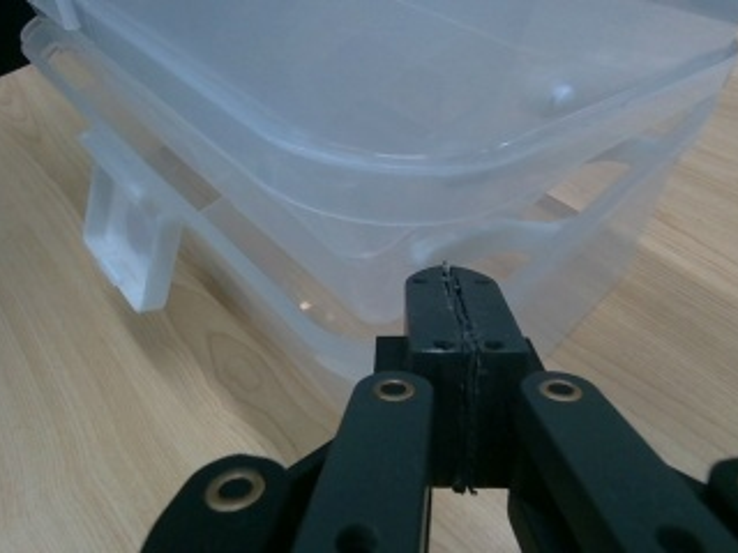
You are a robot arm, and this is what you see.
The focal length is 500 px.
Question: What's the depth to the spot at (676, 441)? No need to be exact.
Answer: ~20 cm.

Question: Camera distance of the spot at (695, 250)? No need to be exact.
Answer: ~26 cm.

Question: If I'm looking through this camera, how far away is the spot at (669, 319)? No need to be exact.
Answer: ~23 cm.

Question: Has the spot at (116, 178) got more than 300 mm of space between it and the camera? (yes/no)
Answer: No.

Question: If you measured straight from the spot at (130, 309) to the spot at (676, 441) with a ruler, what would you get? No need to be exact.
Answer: ~28 cm.

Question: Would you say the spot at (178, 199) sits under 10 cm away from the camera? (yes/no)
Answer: No.

